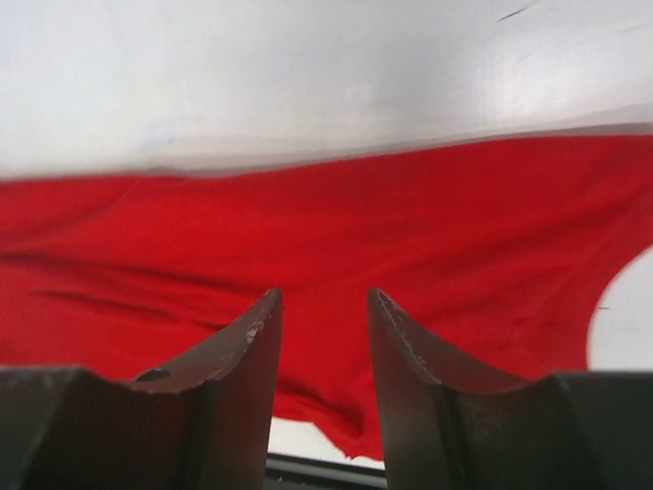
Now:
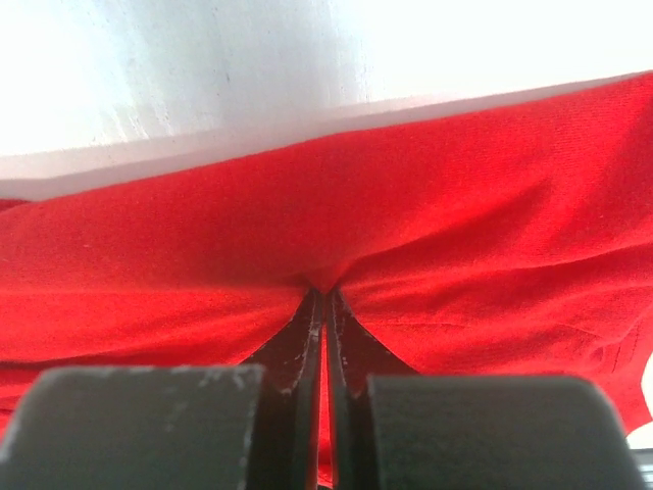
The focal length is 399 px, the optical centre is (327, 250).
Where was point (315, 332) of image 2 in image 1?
on the gripper
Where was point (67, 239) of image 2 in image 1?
[244, 204]
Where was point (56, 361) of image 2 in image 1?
[212, 282]
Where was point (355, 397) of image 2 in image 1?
on the gripper
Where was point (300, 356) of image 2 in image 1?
on the gripper
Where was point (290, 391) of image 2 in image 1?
on the gripper
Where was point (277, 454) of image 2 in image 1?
on the gripper
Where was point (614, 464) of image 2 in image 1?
on the gripper
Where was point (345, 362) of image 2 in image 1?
on the gripper
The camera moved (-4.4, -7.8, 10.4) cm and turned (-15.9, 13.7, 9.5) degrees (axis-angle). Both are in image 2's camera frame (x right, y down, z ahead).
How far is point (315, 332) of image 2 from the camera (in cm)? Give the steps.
In image 1: it moves with the camera, so can't triangulate
Estimated depth ≈ 10.2 cm
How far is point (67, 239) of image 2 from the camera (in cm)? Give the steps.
In image 1: (244, 204)
Lens distortion: small
Corrected for the turn = (244, 204) rotated by (15.9, -13.7, -9.5) degrees = (108, 101)
Parallax in y = 101 - 239 = -138 px
Pixels from centre = 101 - 250 = -149 px
Depth = (focal length × move down - pixels from centre × move ahead) / parallax = (399 × (-7.8) - (-149) × 10.4) / (-138) = (-3112.2 - (-1549.6)) / (-138) = -1562.6 / (-138) = 11.3 cm
